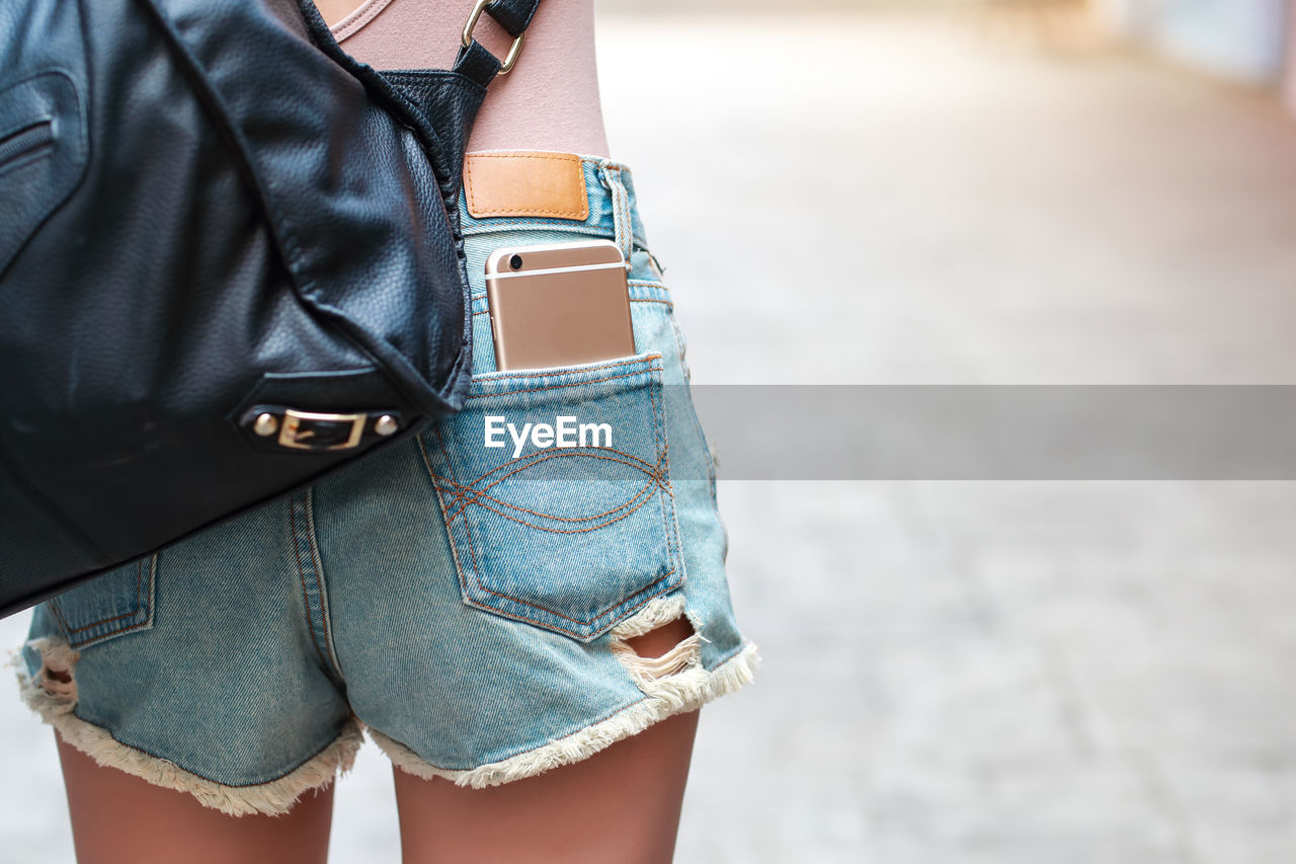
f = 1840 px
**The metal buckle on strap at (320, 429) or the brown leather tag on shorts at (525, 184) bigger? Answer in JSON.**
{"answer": "brown leather tag on shorts"}

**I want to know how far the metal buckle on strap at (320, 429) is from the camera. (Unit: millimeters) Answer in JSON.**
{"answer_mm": 798}

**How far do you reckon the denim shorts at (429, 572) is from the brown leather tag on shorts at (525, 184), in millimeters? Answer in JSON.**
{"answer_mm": 192}

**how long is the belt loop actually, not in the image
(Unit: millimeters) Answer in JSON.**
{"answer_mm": 51}

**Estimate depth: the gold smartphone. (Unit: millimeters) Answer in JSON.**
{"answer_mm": 873}

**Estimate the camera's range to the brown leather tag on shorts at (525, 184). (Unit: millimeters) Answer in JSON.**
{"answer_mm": 886}

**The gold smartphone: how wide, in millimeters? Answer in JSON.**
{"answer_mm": 67}

